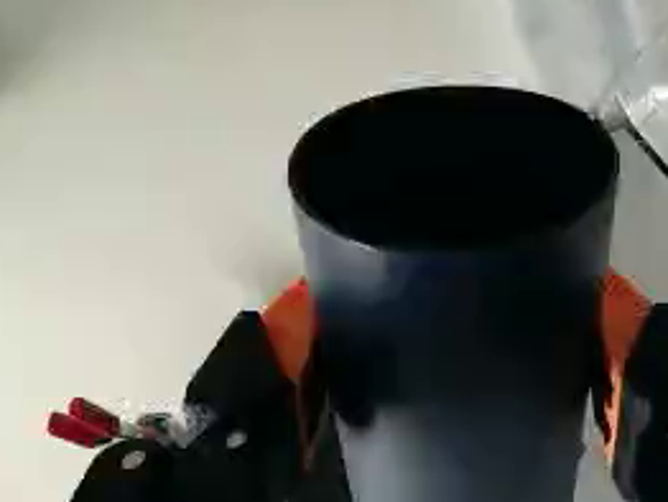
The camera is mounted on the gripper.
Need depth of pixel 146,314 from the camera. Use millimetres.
Close to 715 mm.
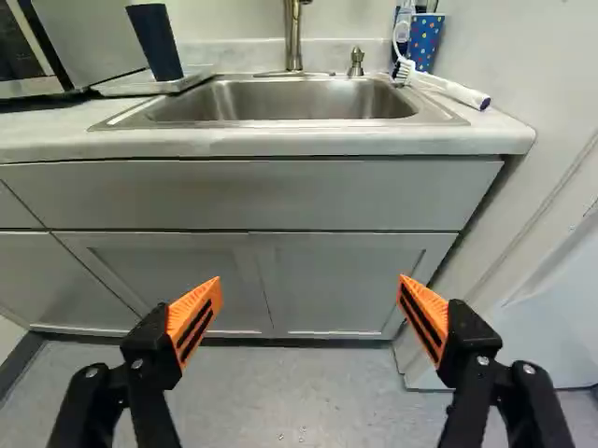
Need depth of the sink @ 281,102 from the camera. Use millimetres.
Close to 707 mm.
